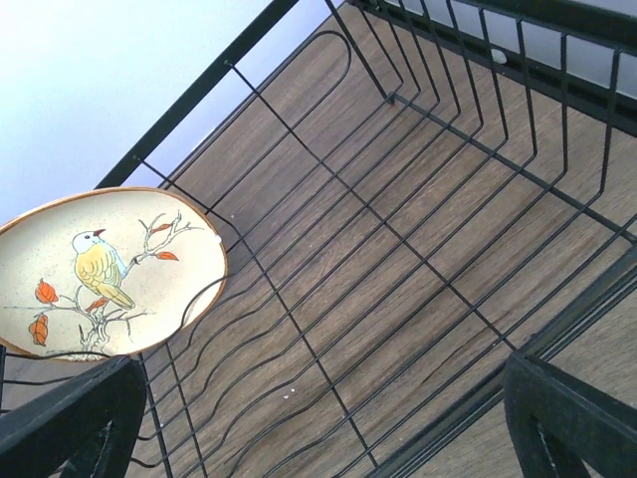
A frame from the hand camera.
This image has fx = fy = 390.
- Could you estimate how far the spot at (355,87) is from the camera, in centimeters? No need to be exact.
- I'd estimate 45 centimeters.
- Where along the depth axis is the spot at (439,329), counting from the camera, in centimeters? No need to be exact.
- I'd say 29 centimeters.
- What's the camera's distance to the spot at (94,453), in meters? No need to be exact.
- The camera is 0.08 meters from the spot at (94,453).
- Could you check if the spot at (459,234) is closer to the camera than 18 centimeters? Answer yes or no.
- No.
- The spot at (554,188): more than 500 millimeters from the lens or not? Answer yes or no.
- No.
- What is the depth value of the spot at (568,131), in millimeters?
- About 304 millimeters from the camera.
